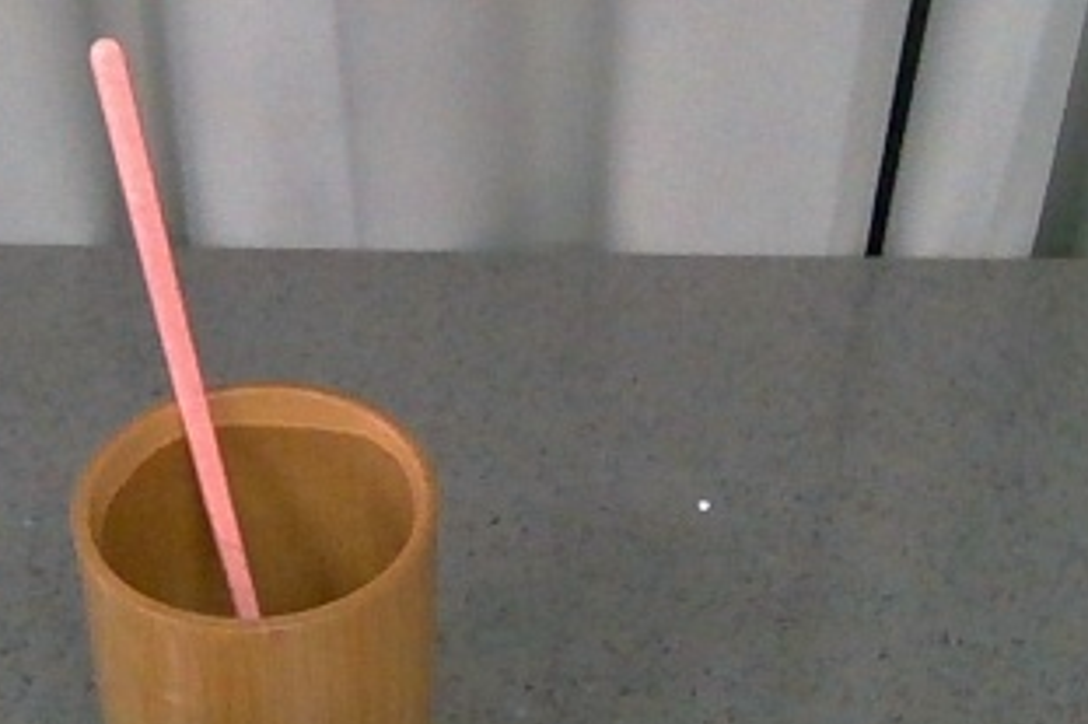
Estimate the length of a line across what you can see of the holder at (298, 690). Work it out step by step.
True span ~ 7.3 cm
Edges: (99, 690), (428, 690)
Span in pixels = 428 - 99 = 329 px
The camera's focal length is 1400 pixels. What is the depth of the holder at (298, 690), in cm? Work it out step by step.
Depth = focal length * true span / span in pixels = 1400 * 7.3 / 329 = 31.1 cm
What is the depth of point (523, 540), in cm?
47.6
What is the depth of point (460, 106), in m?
0.614
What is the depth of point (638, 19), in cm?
58.4
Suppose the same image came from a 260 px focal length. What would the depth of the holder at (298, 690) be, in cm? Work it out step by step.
Depth = focal length * true span / span in pixels = 260 * 7.3 / 329 = 5.8 cm
